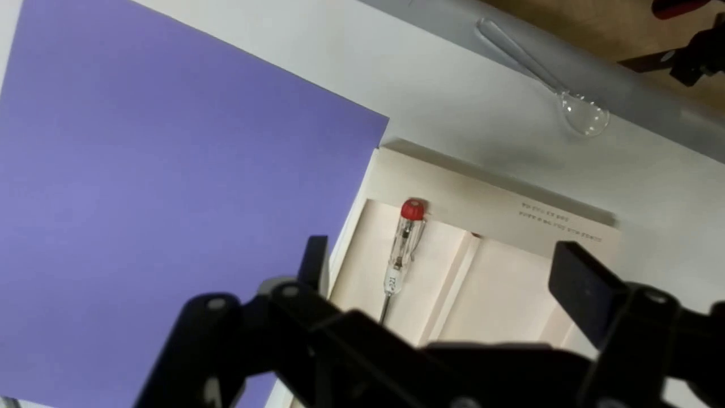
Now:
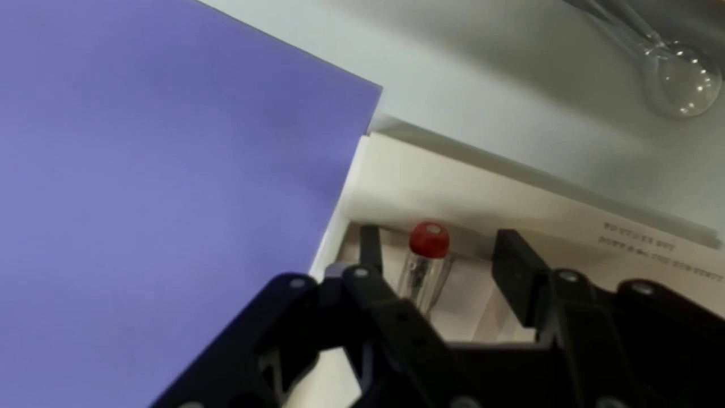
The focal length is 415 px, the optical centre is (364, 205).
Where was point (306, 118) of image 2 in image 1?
[341, 136]
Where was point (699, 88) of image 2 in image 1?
[596, 118]
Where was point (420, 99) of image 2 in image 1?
[411, 125]
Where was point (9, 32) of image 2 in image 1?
[172, 86]
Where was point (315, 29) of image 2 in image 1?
[347, 83]
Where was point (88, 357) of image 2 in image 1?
[204, 282]
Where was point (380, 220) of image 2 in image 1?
[384, 198]
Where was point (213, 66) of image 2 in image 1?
[286, 105]
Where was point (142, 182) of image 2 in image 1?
[242, 174]
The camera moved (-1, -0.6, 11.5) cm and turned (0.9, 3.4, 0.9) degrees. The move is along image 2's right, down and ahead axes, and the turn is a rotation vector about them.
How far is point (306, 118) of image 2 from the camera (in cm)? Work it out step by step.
Same point in image 1: (341, 136)
Lens distortion: small
With the camera's turn undone = (341, 136) rotated by (-0.9, -3.4, -0.9) degrees = (315, 143)
Shift in y = 143 - 118 = 25 px
Pixels from centre = 143 - 205 = -62 px
Depth = (focal length * move down - pixels from centre * move ahead) / shift = (415 * (-0.6) - (-62) * 11.5) / 25 = (-249 - (-713)) / 25 = 464 / 25 = 18.6 cm
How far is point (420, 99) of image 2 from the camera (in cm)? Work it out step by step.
Same point in image 1: (411, 125)
Lens distortion: small
With the camera's turn undone = (411, 125) rotated by (-0.9, -3.4, -0.9) degrees = (385, 132)
Shift in x = 385 - 420 = -35 px
Pixels from centre = 385 - 364 = 21 px
Depth = (focal length * move right - pixels from centre * move ahead) / shift = (415 * (-1) - 21 * 11.5) / (-35) = (-415 - 241.5) / (-35) = -656.5 / (-35) = 18.8 cm
